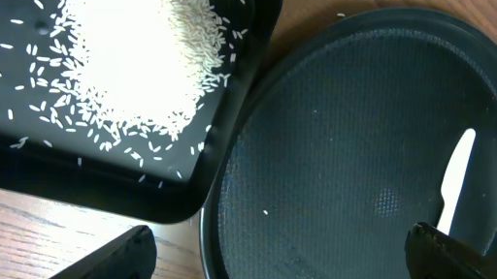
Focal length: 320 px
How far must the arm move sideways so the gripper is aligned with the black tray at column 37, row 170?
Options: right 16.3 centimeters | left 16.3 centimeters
left 16.3 centimeters
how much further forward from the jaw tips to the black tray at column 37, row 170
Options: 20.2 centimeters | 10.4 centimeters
10.4 centimeters
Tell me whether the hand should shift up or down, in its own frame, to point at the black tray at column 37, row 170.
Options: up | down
down
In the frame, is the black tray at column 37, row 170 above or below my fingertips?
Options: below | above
above
